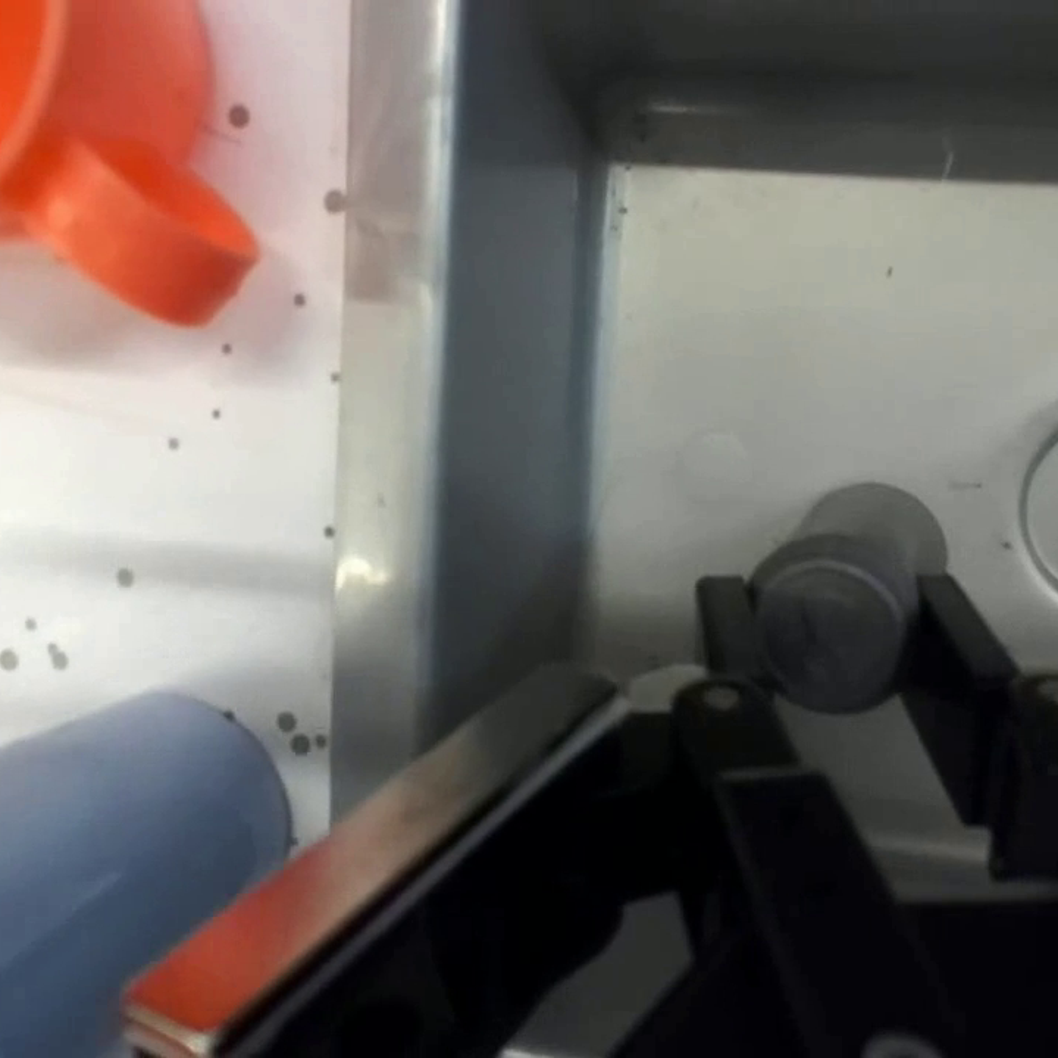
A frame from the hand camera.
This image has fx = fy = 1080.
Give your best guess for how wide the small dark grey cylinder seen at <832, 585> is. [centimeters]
2.4 centimeters
